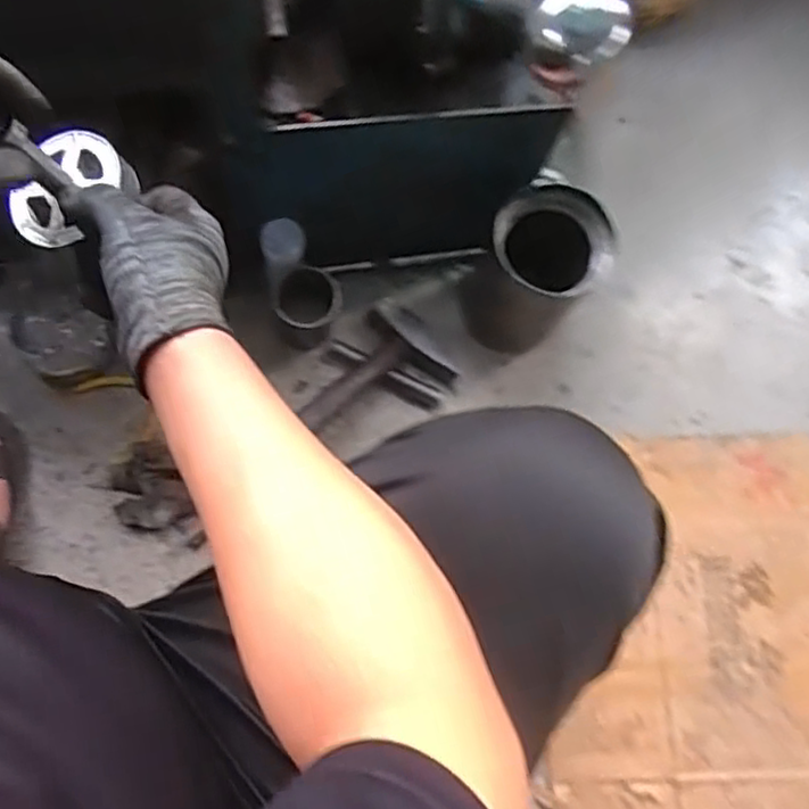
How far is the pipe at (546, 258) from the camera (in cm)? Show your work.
Edge pixels: (592, 195), (479, 344)
True span ≈ 20.6 cm
Apparent span = √((592 − 479)² + (344 − 195)²) = 187 px
Focal length ≈ 760 px
Depth = focal length × true span / apparent span = 760 × 20.6 / 187 = 83.7 cm
